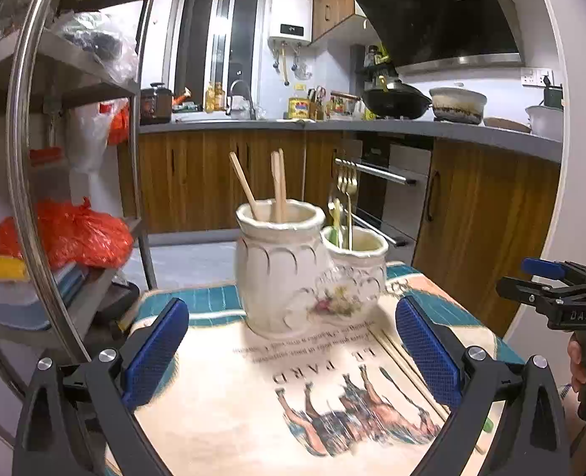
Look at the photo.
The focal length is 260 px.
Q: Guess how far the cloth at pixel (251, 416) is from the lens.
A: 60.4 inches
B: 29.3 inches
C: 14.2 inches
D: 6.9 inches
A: D
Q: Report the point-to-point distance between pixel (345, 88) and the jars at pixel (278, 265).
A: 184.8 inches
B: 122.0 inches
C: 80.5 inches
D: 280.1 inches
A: C
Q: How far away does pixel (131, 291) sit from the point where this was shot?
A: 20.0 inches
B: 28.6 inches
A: B
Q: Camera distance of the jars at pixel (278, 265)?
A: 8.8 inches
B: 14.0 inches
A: A
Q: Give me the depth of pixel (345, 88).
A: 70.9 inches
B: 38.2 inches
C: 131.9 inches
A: A
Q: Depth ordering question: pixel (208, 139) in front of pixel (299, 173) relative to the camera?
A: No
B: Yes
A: B
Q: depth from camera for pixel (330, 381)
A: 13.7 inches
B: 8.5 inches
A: B
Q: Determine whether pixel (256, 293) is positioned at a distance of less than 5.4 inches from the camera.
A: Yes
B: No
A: B
